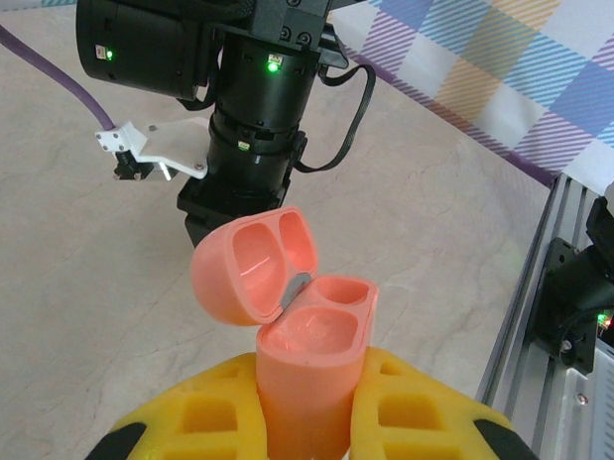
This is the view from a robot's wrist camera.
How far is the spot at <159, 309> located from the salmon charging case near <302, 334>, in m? 0.256
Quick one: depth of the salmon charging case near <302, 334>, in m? 0.081
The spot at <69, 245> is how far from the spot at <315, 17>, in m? 0.266
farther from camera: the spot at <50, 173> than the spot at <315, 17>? Yes.
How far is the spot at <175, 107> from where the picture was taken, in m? 0.474
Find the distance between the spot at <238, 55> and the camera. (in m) 0.211
